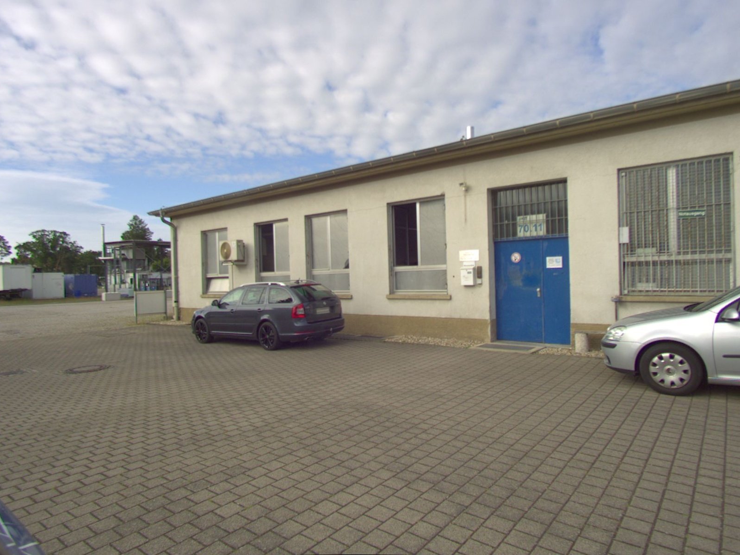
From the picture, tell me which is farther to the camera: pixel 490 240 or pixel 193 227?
pixel 193 227

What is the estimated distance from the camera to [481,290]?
9948 mm

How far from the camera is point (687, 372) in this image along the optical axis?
5.43 meters

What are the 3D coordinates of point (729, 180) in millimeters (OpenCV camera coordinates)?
(6551, -1731, 8614)

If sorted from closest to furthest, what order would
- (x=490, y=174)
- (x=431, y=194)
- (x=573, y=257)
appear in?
(x=573, y=257) → (x=490, y=174) → (x=431, y=194)

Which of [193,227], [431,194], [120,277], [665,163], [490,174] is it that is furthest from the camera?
[120,277]

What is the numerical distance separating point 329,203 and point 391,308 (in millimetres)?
3403

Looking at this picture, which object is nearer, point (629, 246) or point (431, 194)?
point (629, 246)

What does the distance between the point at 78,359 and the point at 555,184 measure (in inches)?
449

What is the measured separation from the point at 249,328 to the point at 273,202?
513 centimetres

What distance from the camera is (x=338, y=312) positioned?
1035 centimetres

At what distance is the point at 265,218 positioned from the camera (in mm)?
14296

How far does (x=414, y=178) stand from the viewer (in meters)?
10.9

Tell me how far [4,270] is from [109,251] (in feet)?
51.2

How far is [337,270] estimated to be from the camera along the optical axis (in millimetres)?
12645

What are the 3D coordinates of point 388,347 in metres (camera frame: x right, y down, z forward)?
(0.41, 1.52, 10.35)

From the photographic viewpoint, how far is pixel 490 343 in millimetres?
9875

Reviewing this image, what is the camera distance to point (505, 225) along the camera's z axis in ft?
38.4

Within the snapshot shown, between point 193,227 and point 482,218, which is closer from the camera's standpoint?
point 482,218

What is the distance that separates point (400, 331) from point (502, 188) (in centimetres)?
403

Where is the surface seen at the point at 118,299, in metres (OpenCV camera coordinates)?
(-27.51, 2.29, 49.70)

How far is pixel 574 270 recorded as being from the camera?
358 inches

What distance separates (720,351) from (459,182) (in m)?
6.10
